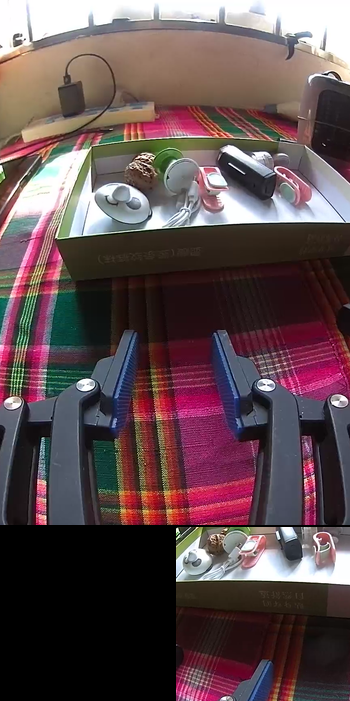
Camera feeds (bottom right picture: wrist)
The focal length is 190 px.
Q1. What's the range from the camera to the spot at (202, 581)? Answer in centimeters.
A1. Depth: 15.0 centimeters.

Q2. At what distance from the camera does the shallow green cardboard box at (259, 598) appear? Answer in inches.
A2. It's 5.8 inches away.

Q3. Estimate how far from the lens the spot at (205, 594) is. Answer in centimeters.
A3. Roughly 16.4 centimeters.

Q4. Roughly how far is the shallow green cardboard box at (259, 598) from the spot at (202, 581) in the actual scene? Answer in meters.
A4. Estimated: 0.052 meters.

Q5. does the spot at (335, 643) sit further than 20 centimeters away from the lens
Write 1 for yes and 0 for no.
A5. 0

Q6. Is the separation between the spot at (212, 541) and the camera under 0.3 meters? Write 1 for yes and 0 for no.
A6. 1

